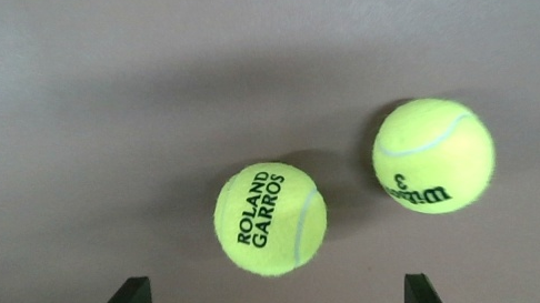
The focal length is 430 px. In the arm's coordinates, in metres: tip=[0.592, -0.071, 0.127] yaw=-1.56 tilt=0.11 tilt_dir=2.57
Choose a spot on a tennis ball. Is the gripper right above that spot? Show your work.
Tennis ball: at (433, 149)
Going straight down, the gripper lands at: (294, 208)
Offset right in the picture ≈ 0.074 m
Offset up in the picture ≈ 0.035 m
Picture right, in the arm's axes = (cos(yaw), sin(yaw)) = (cos(-1.56), sin(-1.56)) = (0.011, -1.000)
Picture up, in the arm's axes = (-sin(yaw), cos(yaw)) = (1.000, 0.011)
Move = offset right × picture right + offset up × picture up = 0.074 × (0.011, -1.000) + 0.035 × (1.000, 0.011) = (0.036, -0.074) m
Target = tip + move = (0.592, -0.071) + (0.036, -0.074) = (0.628, -0.145) m
Distance to move = √(0.036² + (-0.074)²) = 0.082 m
Lined up (within 0.02 m)? 0.082 ≥ 0.02, so no
